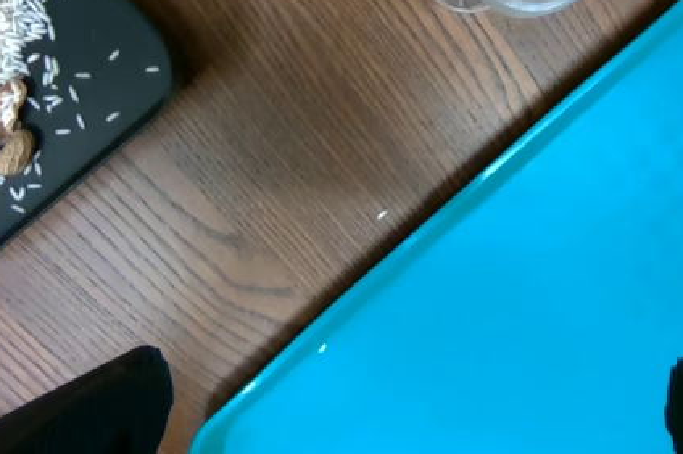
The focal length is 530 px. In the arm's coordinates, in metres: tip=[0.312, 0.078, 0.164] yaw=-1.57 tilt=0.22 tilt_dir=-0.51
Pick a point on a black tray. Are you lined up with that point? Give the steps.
Black tray: at (102, 26)
Spot straight below the gripper: (381, 169)
Error right in the picture ≈ -0.122 m
Error up in the picture ≈ 0.066 m
Picture right, in the arm's axes = (cos(yaw), sin(yaw)) = (cos(-1.57), sin(-1.57)) = (0.001, -1.000)
Picture up, in the arm's axes = (-sin(yaw), cos(yaw)) = (1.000, 0.001)
Move = error right × picture right + error up × picture up = -0.122 × (0.001, -1.000) + 0.066 × (1.000, 0.001) = (0.066, 0.122) m
Target = tip + move = (0.312, 0.078) + (0.066, 0.122) = (0.378, 0.200) m
Length of the move = √(0.066² + 0.122²) = 0.139 m
Lined up (within 0.02 m)? 0.139 ≥ 0.02, so no
